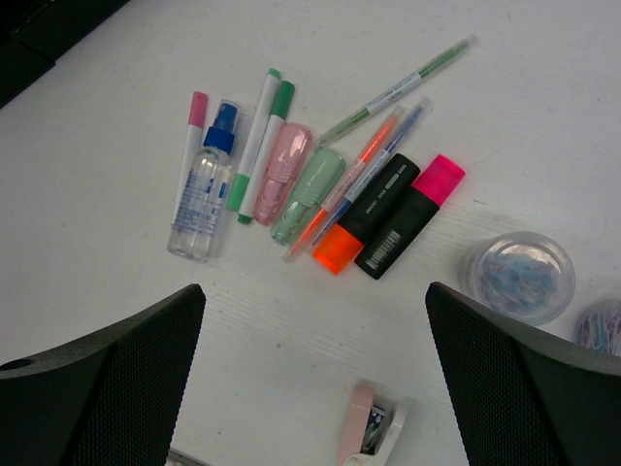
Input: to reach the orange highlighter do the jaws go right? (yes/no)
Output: Yes.
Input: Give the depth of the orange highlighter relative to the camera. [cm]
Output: Approximately 30.2 centimetres.
